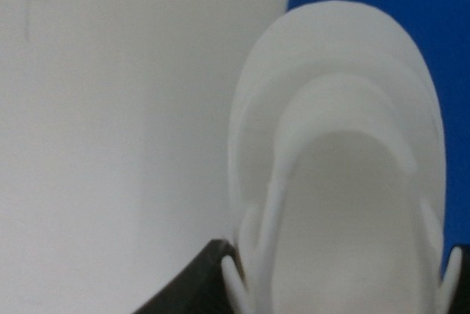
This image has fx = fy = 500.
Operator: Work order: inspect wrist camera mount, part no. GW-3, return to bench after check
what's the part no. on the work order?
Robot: GW-3
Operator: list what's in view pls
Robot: A white, rounded shoe-like object, a pale surface, a blue area, and gripper parts at the bottom edge.
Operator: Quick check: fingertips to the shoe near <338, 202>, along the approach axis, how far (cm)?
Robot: 1.4 cm
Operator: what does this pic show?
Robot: A blurry close-up from above of a white slip-on shoe-like object against pale and blue areas, with gripper parts near the bottom.
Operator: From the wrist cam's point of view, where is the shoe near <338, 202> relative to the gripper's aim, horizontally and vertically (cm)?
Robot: 0.0 cm right, 1.4 cm up
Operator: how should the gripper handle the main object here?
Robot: Close gently on both sides and lift slowly so it doesn't get squashed or slip.
